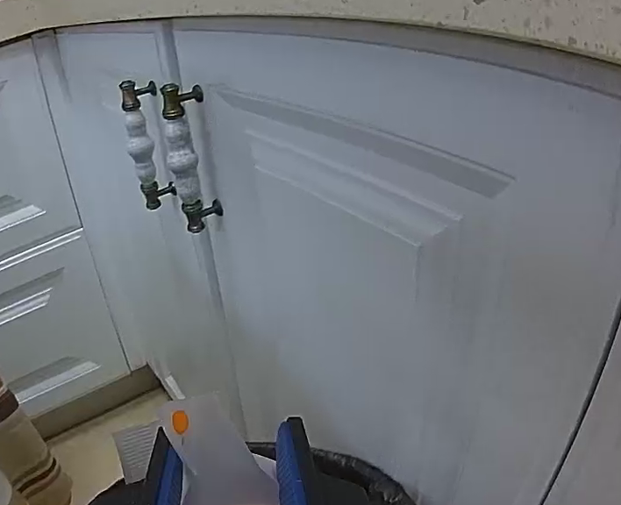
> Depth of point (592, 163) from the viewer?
6.3 inches
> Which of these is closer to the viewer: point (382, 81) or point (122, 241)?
Point (382, 81)
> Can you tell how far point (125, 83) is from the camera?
15.8 inches
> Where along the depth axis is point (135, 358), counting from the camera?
37.6 inches
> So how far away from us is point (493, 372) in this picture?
9.2 inches
